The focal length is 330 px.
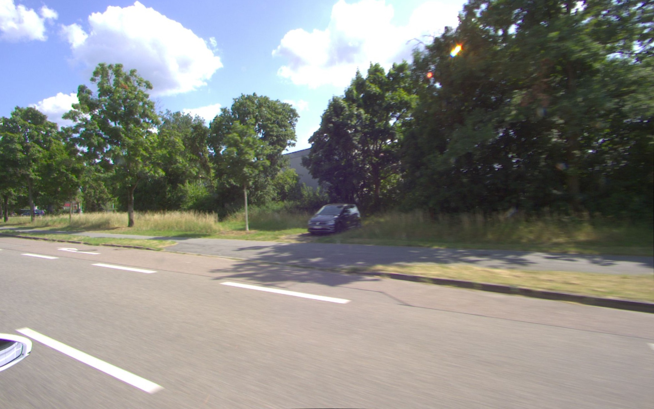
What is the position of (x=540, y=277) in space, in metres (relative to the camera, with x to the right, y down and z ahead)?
(4.47, 1.35, 7.01)

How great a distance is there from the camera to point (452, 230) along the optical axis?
14.4 metres

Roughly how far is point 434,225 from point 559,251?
22.9ft

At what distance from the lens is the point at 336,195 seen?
3318 cm

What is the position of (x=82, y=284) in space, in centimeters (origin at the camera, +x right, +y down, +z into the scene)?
(-538, 154, 734)

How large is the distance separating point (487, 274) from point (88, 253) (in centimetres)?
1416

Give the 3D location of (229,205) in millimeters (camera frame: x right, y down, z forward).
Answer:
(-10435, -559, 35539)

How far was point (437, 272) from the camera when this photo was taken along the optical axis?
7.76 m

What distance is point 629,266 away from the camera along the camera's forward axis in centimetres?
811

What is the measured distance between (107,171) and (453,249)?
26034 mm

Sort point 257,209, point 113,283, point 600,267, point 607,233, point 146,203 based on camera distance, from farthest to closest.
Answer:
point 146,203
point 257,209
point 607,233
point 600,267
point 113,283

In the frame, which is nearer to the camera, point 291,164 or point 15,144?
point 15,144

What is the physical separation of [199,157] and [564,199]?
40016 millimetres

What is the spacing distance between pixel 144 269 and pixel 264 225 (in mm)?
15641

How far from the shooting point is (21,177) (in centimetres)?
4049

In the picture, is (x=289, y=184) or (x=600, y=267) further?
(x=289, y=184)

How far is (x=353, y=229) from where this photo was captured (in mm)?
17114

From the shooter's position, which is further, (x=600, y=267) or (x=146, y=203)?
(x=146, y=203)

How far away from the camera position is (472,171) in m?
16.2

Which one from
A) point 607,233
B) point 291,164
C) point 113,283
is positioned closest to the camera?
point 113,283

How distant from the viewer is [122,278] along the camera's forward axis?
25.9 ft

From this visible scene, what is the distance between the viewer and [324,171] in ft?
83.9

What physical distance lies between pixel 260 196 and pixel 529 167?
2631 cm
